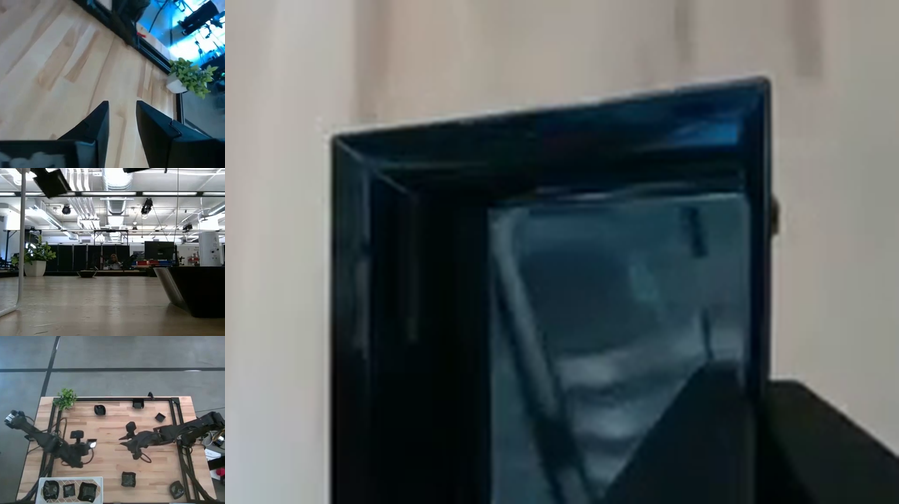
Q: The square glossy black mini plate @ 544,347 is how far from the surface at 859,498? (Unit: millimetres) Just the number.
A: 59
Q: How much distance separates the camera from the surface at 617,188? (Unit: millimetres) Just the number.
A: 125
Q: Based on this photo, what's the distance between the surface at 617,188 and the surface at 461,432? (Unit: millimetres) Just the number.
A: 34
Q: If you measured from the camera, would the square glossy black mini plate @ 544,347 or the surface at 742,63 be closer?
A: square glossy black mini plate @ 544,347
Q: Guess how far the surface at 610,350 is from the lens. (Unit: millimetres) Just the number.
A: 128
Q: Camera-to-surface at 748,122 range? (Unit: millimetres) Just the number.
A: 108
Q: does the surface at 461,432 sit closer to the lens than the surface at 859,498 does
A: no
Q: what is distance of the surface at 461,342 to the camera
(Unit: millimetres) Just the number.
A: 133
